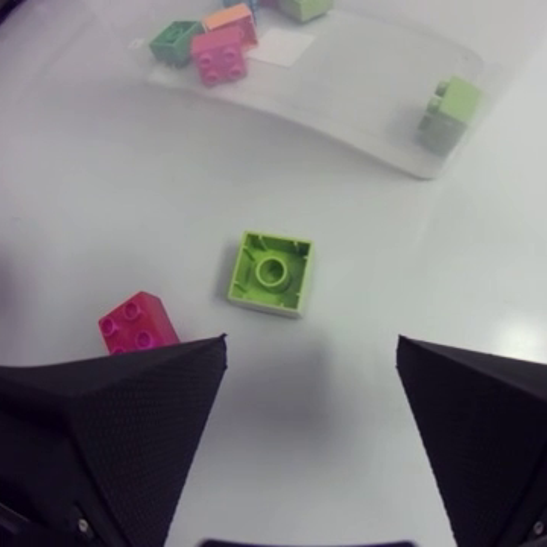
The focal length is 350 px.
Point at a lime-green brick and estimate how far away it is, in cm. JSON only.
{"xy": [271, 274], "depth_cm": 15.2}
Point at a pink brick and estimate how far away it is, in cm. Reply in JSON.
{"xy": [216, 46], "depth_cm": 17.8}
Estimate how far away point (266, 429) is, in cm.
14.5
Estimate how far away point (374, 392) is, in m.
0.148
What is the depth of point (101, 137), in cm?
20.7
